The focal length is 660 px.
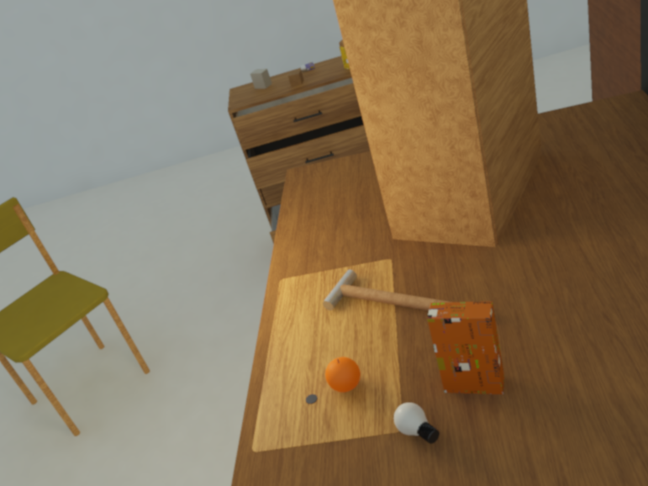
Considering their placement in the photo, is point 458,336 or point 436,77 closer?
point 458,336

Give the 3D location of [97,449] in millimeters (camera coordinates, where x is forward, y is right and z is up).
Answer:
(2611, -897, -819)

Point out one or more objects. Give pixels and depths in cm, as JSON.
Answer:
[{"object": "bulb", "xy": [414, 422], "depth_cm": 106.5}, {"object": "hammer", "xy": [373, 295], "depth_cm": 139.3}, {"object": "box", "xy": [466, 346], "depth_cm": 107.3}]

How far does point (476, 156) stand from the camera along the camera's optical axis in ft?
4.394

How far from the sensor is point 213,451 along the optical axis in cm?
244.4

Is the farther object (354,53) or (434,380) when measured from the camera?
(354,53)

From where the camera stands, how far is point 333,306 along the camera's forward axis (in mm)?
1411

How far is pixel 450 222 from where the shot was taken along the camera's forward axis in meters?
1.473

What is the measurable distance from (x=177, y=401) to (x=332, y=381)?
169.7 cm

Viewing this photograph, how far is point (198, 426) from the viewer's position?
2.566m

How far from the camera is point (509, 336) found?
1223mm

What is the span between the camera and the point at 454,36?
1.207m

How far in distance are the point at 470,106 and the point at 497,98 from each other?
0.139m

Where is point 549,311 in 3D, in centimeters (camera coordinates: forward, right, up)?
(124.9, 42.8, -13.0)

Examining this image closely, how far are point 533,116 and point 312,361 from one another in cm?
83.8

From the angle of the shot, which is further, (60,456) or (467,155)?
(60,456)

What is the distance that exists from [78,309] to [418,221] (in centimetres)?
165.9

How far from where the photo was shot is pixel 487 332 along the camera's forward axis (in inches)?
41.04
